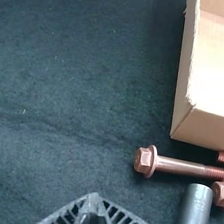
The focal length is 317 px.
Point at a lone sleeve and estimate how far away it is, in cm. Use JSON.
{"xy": [193, 214], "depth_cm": 17.6}
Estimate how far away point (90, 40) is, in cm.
23.8
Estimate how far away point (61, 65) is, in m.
0.221
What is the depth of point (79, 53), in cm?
23.0
